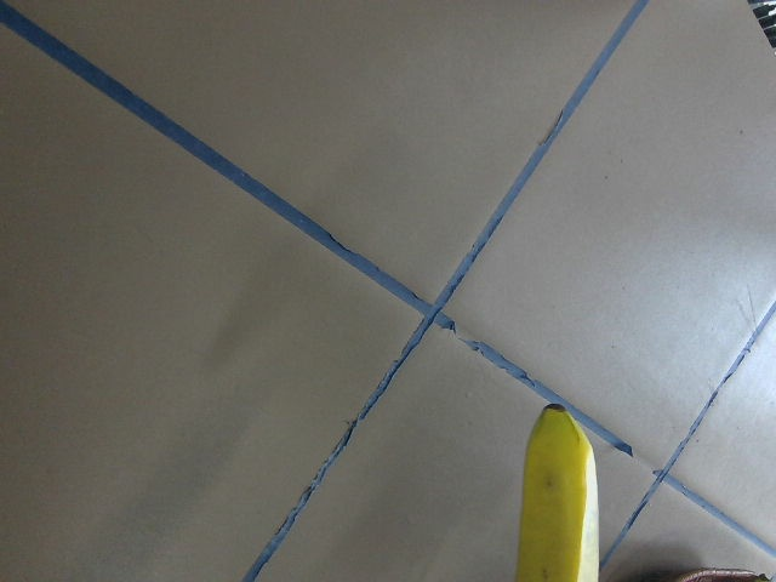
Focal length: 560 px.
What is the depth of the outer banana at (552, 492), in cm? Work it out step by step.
Real size ≈ 3.5 cm
Edge pixels: (523, 492), (597, 492)
Apparent size = 597 - 523 = 74 px
Depth = focal length * real size / apparent size = 560 * 3.5 / 74 = 26.5 cm
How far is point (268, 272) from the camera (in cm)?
38.9
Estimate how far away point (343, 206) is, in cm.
39.9
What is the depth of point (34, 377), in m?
0.343
